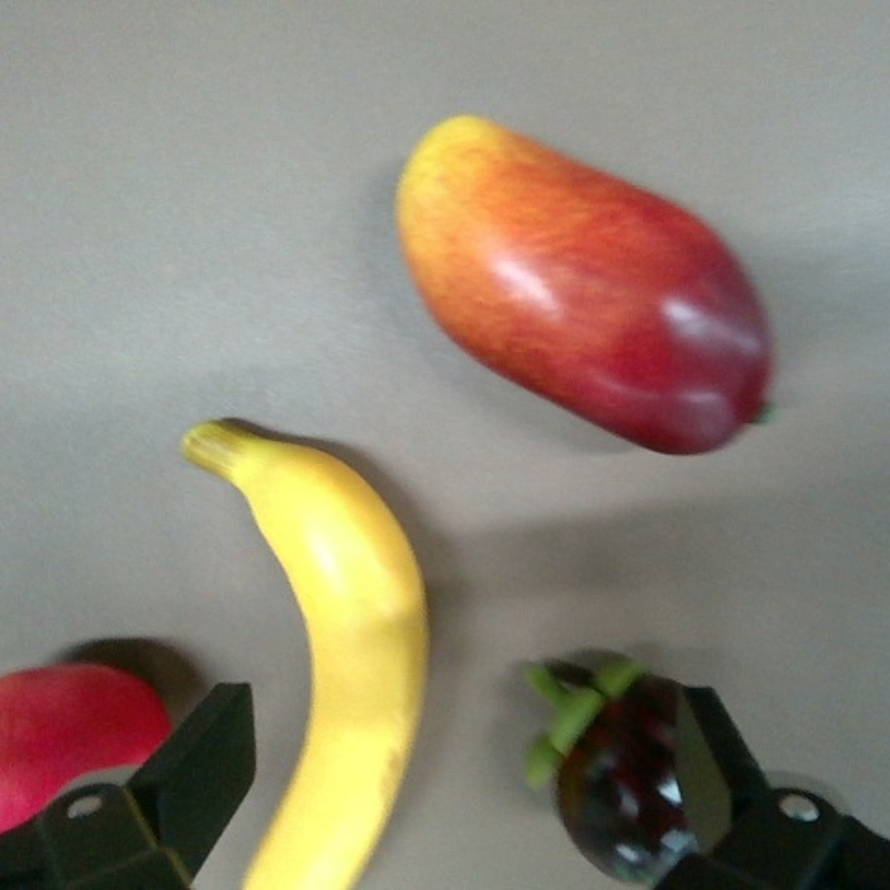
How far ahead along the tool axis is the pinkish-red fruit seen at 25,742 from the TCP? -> Approximately 0.046 meters.
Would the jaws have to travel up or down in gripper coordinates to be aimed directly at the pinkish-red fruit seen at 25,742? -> Down.
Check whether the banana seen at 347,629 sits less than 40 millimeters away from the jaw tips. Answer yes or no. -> No
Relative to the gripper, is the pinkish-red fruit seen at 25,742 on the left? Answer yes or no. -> Yes
